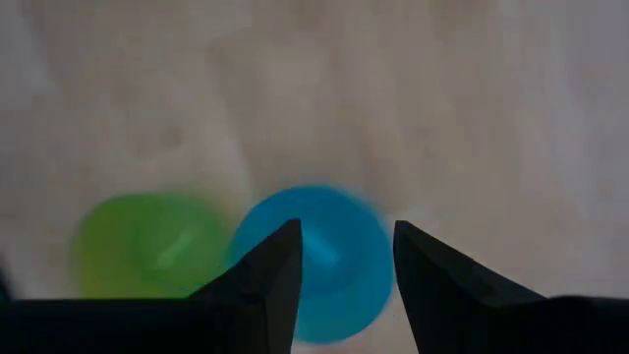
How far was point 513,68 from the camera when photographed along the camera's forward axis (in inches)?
9.39

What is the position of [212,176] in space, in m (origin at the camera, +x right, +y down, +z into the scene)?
(-0.088, -0.001, 0.271)

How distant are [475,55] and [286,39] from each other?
14.5 cm

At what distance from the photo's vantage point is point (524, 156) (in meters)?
0.248

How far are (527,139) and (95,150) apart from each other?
1.176ft

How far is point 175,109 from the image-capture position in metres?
0.264

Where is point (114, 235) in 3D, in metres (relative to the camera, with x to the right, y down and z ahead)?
(-0.183, 0.052, 0.287)

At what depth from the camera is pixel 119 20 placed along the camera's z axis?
256 millimetres

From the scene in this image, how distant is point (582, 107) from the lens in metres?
0.239

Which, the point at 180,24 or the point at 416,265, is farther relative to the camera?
the point at 180,24

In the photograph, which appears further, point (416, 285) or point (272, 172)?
point (272, 172)

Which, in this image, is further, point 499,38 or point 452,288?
point 499,38

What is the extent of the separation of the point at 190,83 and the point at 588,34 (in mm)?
305

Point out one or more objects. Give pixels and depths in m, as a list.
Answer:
- blue bowl (314, 261): 0.275 m

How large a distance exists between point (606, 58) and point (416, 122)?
144 mm

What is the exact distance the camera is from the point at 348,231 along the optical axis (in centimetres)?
26.9

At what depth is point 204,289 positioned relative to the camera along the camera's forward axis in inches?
2.50

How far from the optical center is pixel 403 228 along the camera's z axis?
0.097 meters
